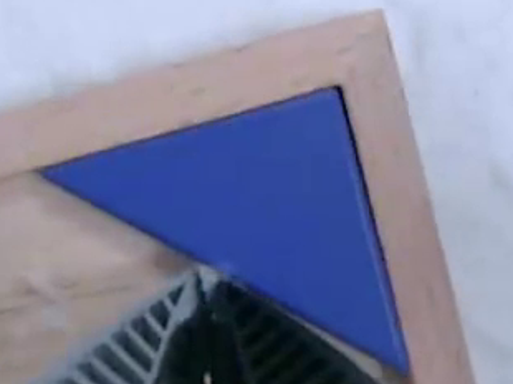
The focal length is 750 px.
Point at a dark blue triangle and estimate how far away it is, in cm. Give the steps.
Pixel: (255, 191)
Opposite edges: (224, 271), (323, 90)
Span in pixels = √((323 - 224)² + (271 - 90)²) = 206 px
Physical span ≈ 3.4 cm
Distance = focal length · physical span / span in pixels = 750 · 3.4 / 206 = 12.4 cm
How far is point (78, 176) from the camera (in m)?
0.122
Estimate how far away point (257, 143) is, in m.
0.122
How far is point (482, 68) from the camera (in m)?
0.125
